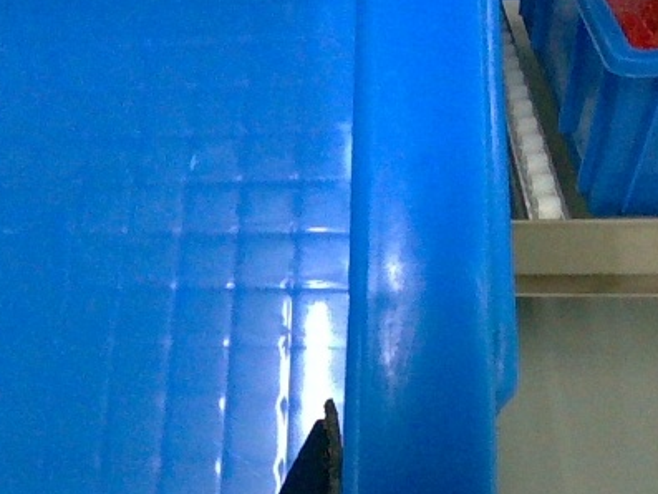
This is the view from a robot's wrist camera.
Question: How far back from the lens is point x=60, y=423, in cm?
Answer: Its depth is about 22.4 cm.

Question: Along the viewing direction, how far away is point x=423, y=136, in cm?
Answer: About 7.9 cm from the camera.

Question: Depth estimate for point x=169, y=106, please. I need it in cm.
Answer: Roughly 26.8 cm from the viewpoint.

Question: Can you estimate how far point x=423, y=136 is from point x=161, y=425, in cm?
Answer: Approximately 17.4 cm.

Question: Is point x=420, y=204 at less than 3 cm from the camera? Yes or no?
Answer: no

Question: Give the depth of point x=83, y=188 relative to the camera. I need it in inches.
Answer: Estimated at 10.2 in.

